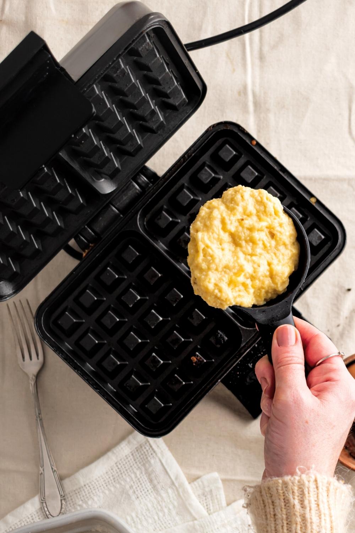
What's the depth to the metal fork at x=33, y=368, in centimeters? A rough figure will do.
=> 66 centimeters.
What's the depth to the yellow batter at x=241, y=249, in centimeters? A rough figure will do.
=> 49 centimeters.
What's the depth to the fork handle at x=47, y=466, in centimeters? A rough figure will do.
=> 65 centimeters.
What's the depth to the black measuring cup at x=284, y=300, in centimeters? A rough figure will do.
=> 49 centimeters.
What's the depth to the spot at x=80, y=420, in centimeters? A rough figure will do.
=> 66 centimeters.
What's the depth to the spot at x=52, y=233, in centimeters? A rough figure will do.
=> 56 centimeters.
